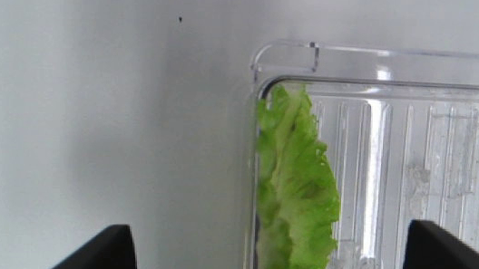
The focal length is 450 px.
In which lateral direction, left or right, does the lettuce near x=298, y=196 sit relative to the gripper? right
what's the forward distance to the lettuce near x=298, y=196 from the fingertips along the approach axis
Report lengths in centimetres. approx. 6.1 centimeters
